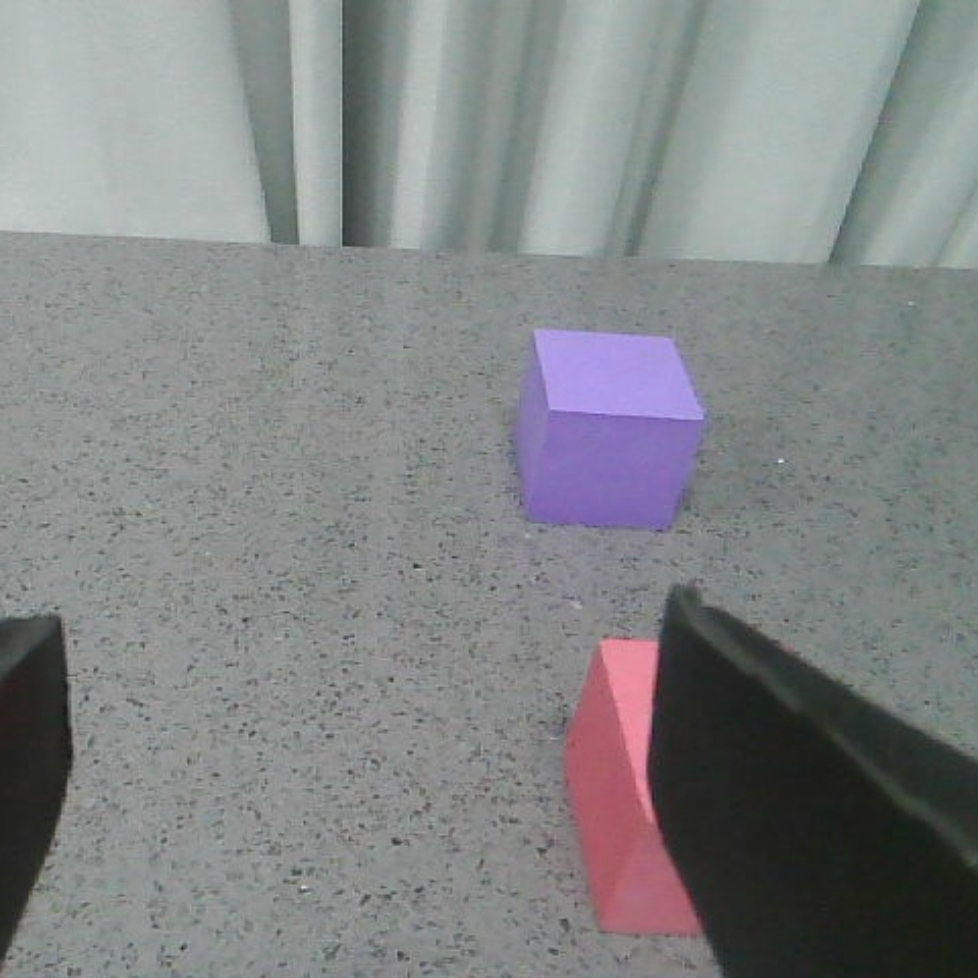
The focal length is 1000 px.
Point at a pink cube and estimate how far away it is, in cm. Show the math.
Position in the image: (636, 891)
Edges: (601, 645), (645, 931)
Apparent size = √((645 − 601)² + (931 − 645)²) = 289 px
True size ≈ 8.0 cm
Distance = focal length × true size / apparent size = 1000 × 8.0 / 289 = 27.7 cm
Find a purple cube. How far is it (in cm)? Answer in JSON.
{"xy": [610, 416], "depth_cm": 38.9}
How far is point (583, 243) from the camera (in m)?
0.62
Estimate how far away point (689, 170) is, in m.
0.61
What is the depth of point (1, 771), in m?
0.09
